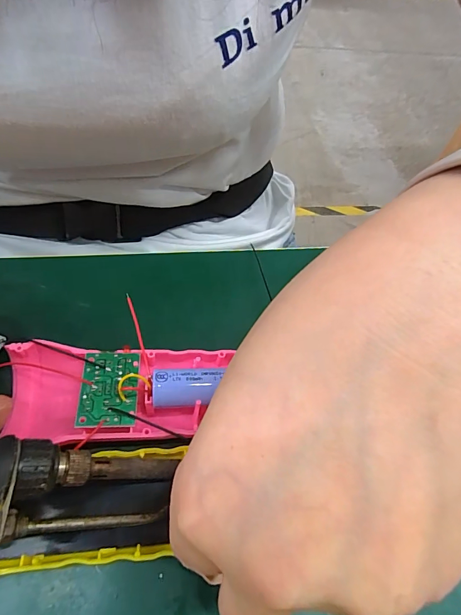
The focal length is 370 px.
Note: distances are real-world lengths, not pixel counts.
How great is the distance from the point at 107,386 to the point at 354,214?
1.318m

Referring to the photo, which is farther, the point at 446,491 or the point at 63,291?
the point at 63,291

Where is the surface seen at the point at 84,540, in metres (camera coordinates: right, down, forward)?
(-0.057, 0.091, 0.146)

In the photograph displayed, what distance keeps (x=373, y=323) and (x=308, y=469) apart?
3.5 cm

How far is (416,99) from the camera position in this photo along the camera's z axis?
1.754 m

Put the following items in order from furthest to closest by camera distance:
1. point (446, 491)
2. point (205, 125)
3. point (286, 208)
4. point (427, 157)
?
point (427, 157)
point (286, 208)
point (205, 125)
point (446, 491)

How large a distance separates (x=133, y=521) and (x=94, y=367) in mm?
69

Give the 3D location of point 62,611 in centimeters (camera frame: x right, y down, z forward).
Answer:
(-6.7, 12.1, 14.8)

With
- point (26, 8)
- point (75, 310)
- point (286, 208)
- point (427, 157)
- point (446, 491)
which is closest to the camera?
point (446, 491)

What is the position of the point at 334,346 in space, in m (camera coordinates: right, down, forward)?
(0.023, 0.009, 0.084)

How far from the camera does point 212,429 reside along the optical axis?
94 mm

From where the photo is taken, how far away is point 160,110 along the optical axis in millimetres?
158

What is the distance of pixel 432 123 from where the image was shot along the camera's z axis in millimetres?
1670

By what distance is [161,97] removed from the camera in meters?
0.153

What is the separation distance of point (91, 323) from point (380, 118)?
1827 mm

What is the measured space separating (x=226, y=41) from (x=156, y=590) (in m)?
0.223

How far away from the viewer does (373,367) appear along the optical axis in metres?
0.080

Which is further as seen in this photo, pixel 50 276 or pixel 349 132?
pixel 349 132

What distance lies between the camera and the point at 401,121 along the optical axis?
1.663m

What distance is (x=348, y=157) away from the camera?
1.494m

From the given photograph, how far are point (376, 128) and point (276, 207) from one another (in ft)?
5.074

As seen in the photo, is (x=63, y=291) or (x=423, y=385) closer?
(x=423, y=385)

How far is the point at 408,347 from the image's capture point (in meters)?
0.080
